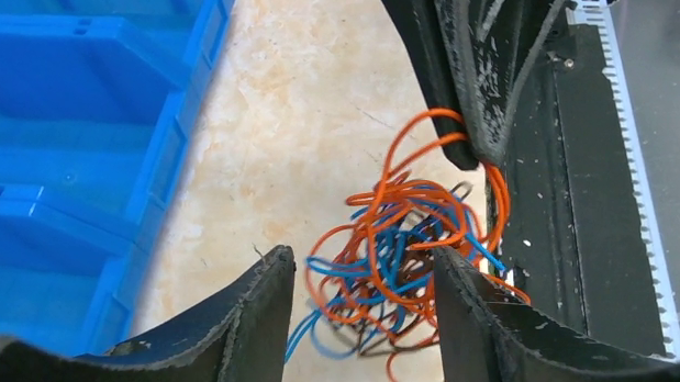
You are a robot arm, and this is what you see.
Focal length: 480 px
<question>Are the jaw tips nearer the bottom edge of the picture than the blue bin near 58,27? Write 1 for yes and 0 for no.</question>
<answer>1.</answer>
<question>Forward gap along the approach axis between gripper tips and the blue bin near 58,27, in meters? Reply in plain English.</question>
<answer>Still 0.255 m.</answer>
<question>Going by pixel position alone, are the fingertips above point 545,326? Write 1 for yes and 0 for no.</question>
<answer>1.</answer>
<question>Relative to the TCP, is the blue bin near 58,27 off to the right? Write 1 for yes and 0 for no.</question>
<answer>0</answer>
